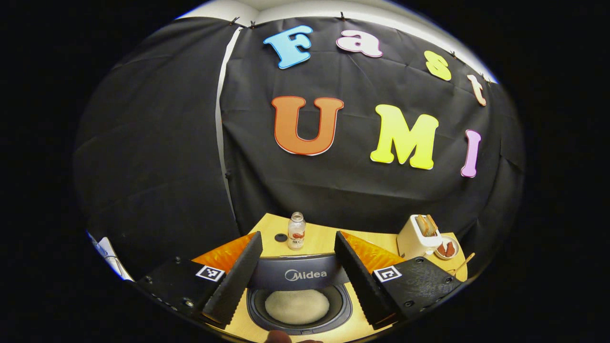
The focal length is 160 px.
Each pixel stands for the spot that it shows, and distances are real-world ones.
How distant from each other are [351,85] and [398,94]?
0.212 meters

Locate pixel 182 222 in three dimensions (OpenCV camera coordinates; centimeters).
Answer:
(-59.6, 26.6, 52.3)

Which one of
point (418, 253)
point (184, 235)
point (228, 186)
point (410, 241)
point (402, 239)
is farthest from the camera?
point (228, 186)

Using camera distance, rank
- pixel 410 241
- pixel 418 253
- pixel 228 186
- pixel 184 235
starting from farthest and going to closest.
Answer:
pixel 228 186 > pixel 184 235 > pixel 410 241 > pixel 418 253

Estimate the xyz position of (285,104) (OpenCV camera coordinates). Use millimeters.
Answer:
(-87, -354, 615)

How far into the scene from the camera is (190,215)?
573mm

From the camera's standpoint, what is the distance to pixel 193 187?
58.4cm

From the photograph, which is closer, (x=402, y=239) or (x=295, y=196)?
(x=402, y=239)

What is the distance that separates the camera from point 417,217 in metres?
0.446

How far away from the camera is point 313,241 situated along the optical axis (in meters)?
0.547

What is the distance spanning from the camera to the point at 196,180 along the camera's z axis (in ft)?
1.947

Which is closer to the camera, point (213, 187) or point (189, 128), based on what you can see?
point (189, 128)

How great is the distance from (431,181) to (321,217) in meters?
0.577

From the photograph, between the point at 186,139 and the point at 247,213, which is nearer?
the point at 186,139

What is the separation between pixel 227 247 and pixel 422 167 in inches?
29.15

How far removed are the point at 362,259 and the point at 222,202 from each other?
862 millimetres

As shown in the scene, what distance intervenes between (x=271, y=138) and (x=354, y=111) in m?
0.395

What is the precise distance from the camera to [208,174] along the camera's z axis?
26.07 inches

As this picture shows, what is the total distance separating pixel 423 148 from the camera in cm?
51.3

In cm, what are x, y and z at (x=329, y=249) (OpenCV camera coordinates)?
(9.2, 32.4, 50.3)

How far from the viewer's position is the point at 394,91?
18.87 inches

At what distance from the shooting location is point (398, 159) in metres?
0.569

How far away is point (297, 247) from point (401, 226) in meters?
0.549
